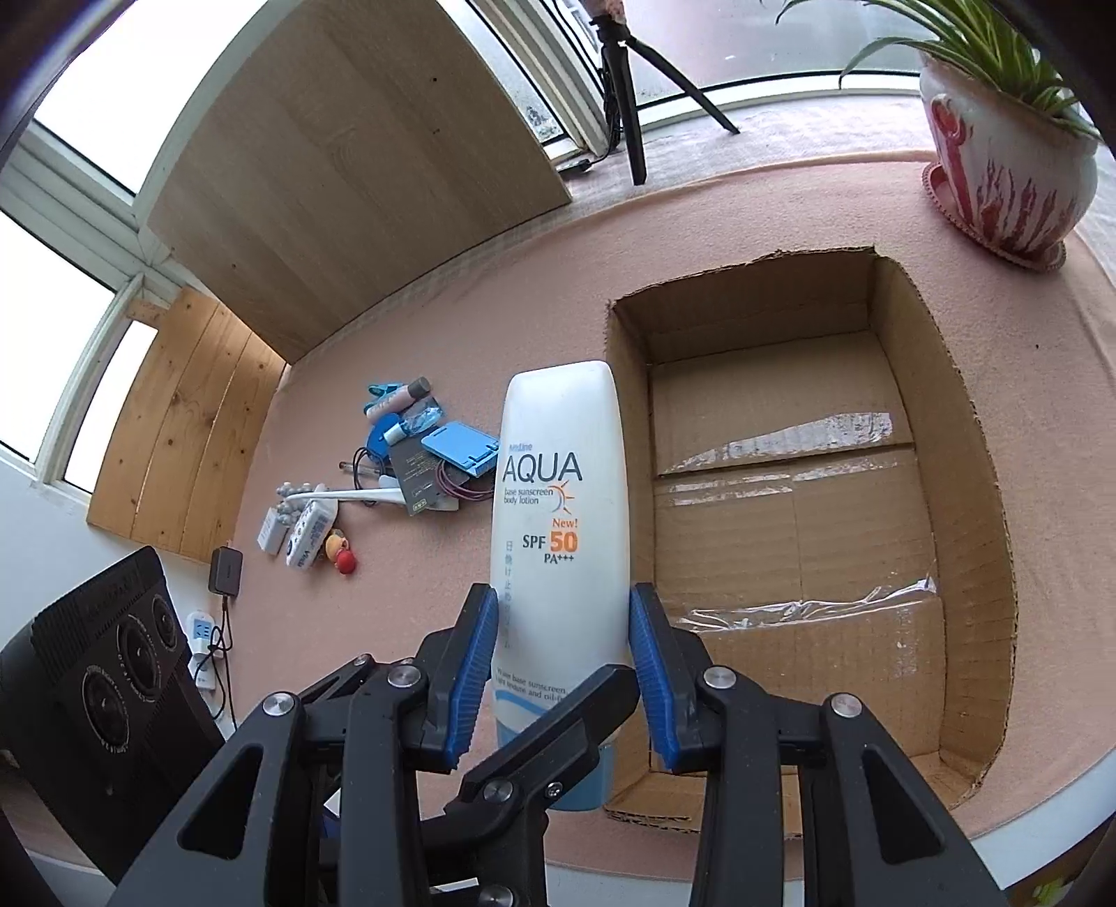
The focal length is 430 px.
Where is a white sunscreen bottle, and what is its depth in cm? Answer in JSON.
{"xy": [559, 508], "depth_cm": 10.8}
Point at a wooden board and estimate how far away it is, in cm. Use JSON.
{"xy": [362, 149], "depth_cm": 33.2}
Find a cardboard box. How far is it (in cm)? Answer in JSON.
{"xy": [815, 505], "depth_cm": 19.2}
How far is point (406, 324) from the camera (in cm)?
45.6
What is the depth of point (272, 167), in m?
0.33
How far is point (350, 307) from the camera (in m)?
0.53
